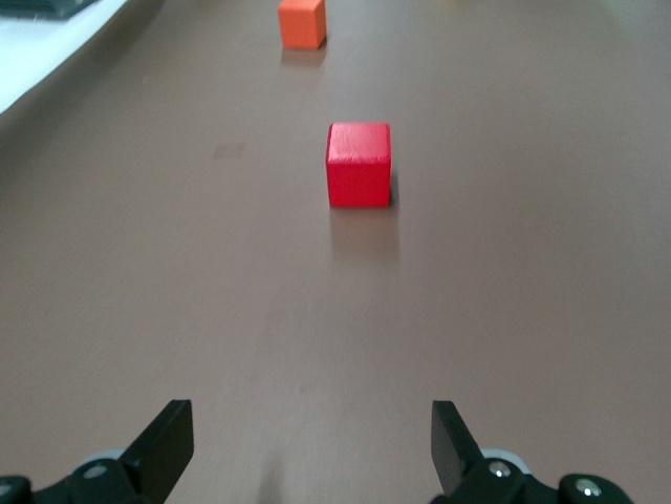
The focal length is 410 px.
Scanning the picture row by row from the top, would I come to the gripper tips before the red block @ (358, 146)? no
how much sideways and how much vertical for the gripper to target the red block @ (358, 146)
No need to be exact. right 24 millimeters, then up 132 millimeters
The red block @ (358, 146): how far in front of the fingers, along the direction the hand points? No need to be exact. about 153 millimeters
